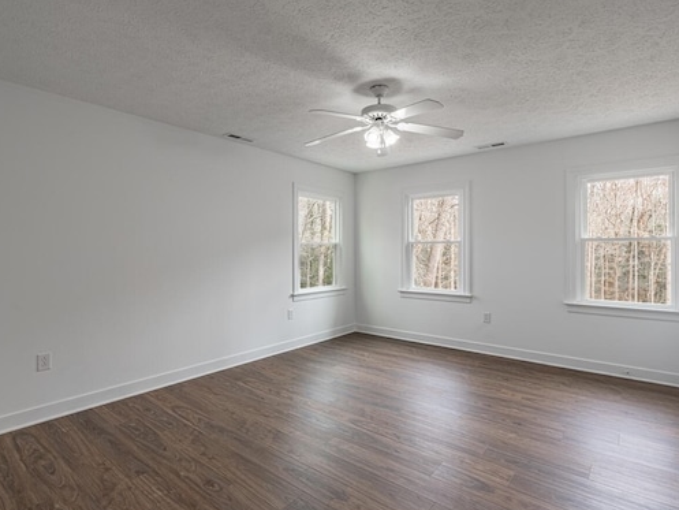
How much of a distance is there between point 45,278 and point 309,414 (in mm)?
2283

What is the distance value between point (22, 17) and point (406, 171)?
14.2 ft

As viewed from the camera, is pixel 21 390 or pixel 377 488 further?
pixel 21 390

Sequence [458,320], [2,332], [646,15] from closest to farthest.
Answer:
[646,15], [2,332], [458,320]

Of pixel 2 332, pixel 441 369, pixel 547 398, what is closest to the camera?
pixel 2 332

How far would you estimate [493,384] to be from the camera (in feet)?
12.3

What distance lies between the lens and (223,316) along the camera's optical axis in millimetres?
4257

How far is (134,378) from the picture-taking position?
3.52m

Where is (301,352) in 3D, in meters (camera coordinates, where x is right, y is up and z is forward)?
(-0.48, -1.21, 4.90)

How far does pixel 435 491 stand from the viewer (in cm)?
211

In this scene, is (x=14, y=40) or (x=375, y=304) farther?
(x=375, y=304)

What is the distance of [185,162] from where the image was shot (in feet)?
12.8

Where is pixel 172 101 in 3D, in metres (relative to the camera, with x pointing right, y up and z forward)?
(-1.37, 1.25, 3.21)

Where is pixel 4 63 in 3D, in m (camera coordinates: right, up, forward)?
(-2.20, 1.25, 2.54)

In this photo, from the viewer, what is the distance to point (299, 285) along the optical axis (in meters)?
5.22

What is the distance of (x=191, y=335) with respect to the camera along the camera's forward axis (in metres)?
3.96

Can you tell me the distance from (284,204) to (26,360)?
299 centimetres

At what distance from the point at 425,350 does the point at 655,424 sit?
2.39 m

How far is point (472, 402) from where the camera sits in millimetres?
3316

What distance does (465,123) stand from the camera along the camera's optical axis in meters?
3.78

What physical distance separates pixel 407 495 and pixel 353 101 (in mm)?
2743

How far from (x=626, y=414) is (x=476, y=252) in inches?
90.5
